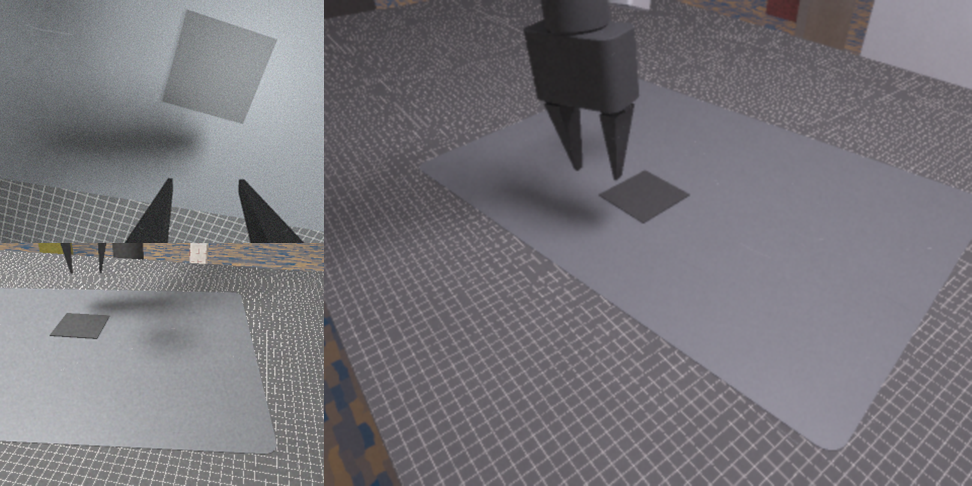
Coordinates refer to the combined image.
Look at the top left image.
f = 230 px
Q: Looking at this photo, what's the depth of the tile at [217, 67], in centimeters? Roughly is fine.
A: 19 centimeters
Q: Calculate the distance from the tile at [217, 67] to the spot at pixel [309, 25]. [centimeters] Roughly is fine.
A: 8 centimeters
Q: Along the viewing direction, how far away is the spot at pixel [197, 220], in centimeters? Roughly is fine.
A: 25 centimeters
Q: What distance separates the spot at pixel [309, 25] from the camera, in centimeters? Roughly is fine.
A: 17 centimeters
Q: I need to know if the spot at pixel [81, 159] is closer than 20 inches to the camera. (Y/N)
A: Y
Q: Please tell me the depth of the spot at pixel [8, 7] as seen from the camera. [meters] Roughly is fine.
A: 0.19 meters
